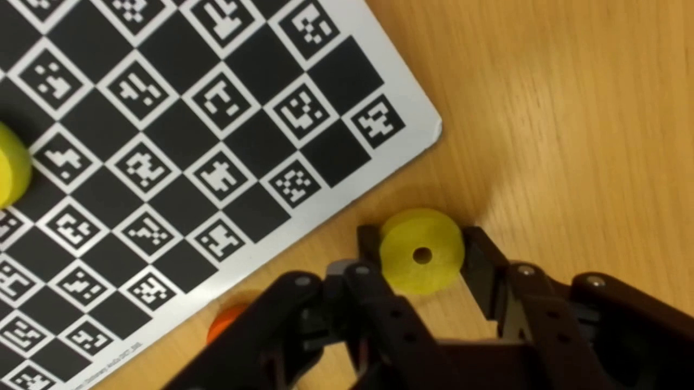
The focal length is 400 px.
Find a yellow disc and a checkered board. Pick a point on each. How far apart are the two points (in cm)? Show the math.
Yellow disc: at (423, 247), depth ≈ 15.6 cm
Checkered board: at (213, 115), depth ≈ 14.2 cm
Gap in the image plane ≈ 9.1 cm
Depth gap = 15.6 - 14.2 = 1.4 cm
Straight-line distance = sqrt(gap in the image plane^2 + depth gap^2) = sqrt(9.1^2 + 1.4^2) = 9.2 cm
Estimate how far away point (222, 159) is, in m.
0.148
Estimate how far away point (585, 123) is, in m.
0.156
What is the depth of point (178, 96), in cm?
13.8
